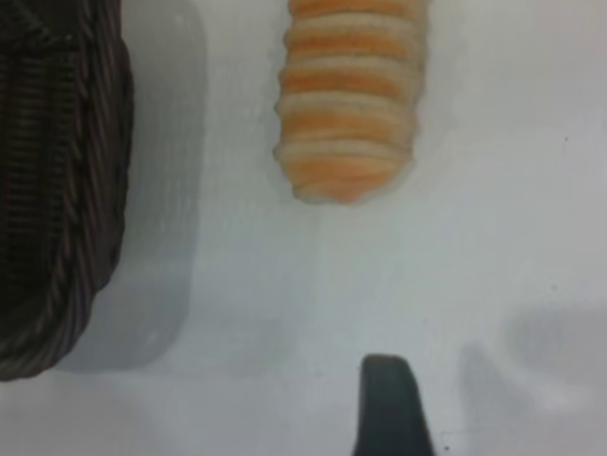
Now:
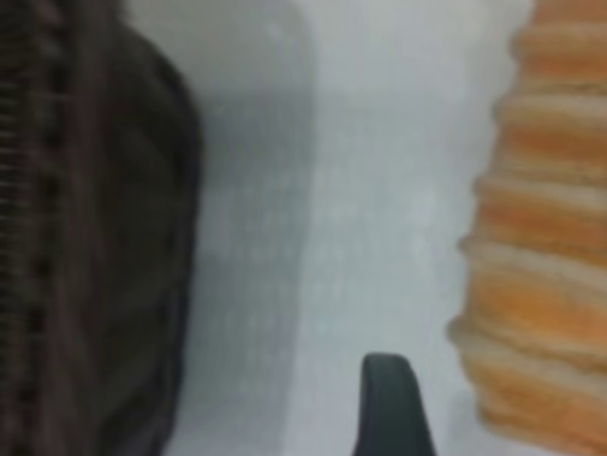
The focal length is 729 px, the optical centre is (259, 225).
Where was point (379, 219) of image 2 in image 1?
[237, 115]
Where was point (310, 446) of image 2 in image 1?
[209, 249]
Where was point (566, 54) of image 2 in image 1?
[313, 2]
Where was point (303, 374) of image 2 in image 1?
[202, 209]
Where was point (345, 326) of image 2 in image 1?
[224, 177]
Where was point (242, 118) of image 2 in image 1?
[153, 72]
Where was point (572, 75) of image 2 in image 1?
[316, 10]
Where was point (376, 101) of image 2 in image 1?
[230, 52]
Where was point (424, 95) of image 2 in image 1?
[256, 46]
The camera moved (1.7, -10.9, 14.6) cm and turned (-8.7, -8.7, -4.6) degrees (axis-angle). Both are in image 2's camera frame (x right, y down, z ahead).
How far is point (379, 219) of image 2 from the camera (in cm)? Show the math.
Match in image 1: (237, 115)
Lens distortion: small
With the camera's turn undone = (237, 115) rotated by (8.7, 8.7, 4.6) degrees = (363, 0)
Shift in y = 0 − 219 = -219 px
Pixels from centre = 0 − 225 = -225 px
Depth = (focal length × move down − pixels from centre × move ahead) / shift = (729 × (-10.9) − (-225) × 14.6) / (-219) = (-7946.1 − (-3285)) / (-219) = -4661.1 / (-219) = 21.3 cm
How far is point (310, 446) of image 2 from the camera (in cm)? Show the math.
Match in image 1: (209, 249)
Lens distortion: small
With the camera's turn undone = (209, 249) rotated by (8.7, 8.7, 4.6) degrees = (323, 138)
Shift in y = 138 − 446 = -308 px
Pixels from centre = 138 − 225 = -87 px
Depth = (focal length × move down − pixels from centre × move ahead) / shift = (729 × (-10.9) − (-87) × 14.6) / (-308) = (-7946.1 − (-1270.2)) / (-308) = -6675.9 / (-308) = 21.7 cm
